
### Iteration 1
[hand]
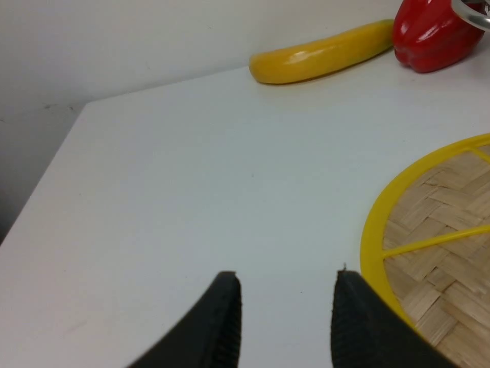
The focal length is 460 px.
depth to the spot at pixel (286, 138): 426 millimetres.

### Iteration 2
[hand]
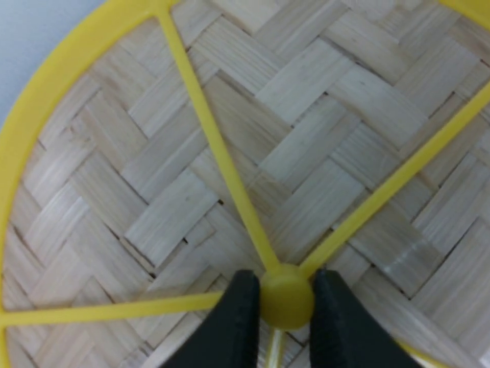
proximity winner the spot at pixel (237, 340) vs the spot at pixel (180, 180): The spot at pixel (237, 340).
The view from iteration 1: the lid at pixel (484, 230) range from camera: 254 millimetres.

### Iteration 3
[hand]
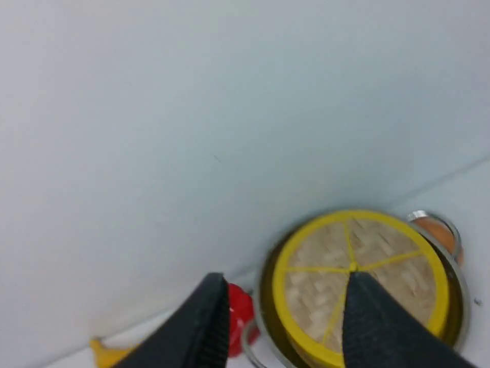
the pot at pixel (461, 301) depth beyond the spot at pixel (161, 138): 104 millimetres.
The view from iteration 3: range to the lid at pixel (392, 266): 593 millimetres.
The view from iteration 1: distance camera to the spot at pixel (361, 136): 397 millimetres.
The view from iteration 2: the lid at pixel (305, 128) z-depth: 138 millimetres.
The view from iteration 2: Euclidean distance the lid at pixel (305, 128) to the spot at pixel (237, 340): 74 millimetres.
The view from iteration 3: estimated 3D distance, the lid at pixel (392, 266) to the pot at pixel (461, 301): 98 millimetres.
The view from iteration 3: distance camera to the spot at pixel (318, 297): 575 millimetres.
